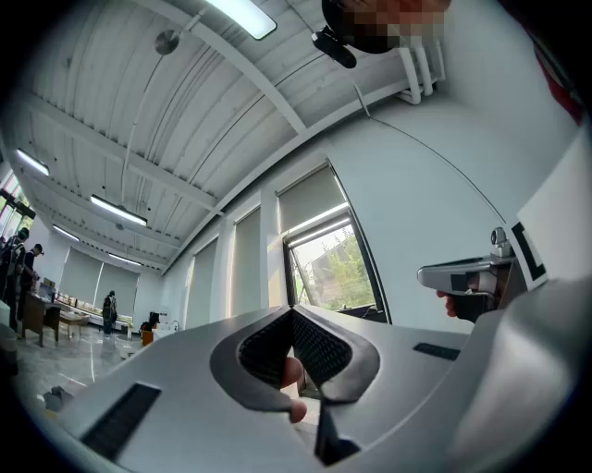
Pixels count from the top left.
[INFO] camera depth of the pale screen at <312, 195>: 138cm
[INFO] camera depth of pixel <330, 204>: 120cm
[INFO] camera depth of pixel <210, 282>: 202cm
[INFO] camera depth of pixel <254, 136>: 134cm
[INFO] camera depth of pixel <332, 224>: 118cm
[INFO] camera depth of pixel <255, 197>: 172cm
